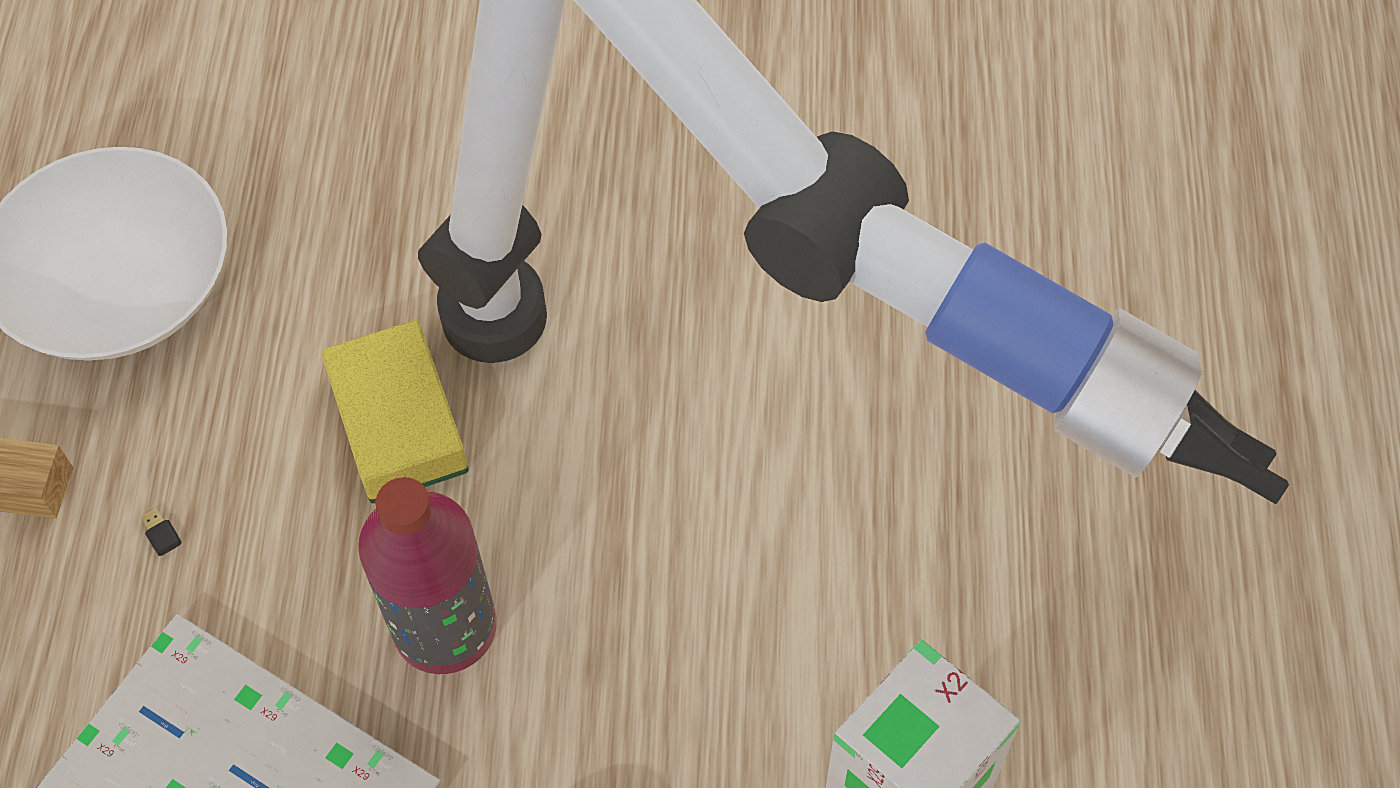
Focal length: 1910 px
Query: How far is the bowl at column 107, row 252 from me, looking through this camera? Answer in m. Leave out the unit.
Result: 1.38
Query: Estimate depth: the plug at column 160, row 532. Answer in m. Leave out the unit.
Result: 1.27
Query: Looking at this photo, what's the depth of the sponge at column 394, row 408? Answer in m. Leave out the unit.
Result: 1.28
